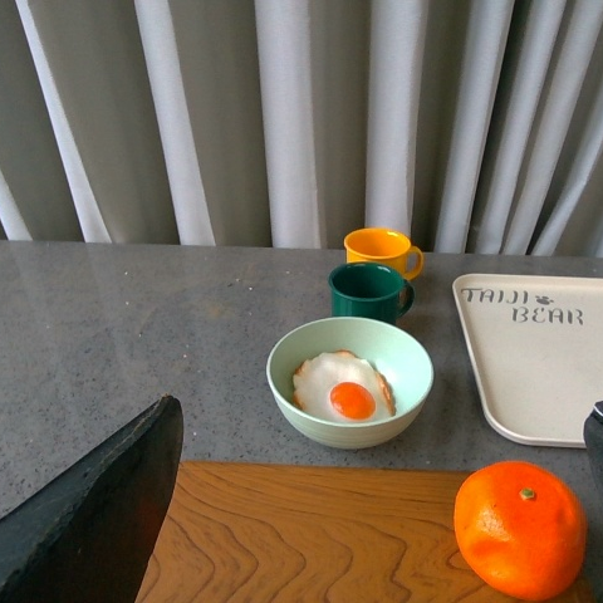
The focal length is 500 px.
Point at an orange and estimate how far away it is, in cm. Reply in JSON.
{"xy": [520, 529], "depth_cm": 26.2}
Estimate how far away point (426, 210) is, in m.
0.676
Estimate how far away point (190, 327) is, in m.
0.525
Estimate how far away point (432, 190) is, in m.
0.658
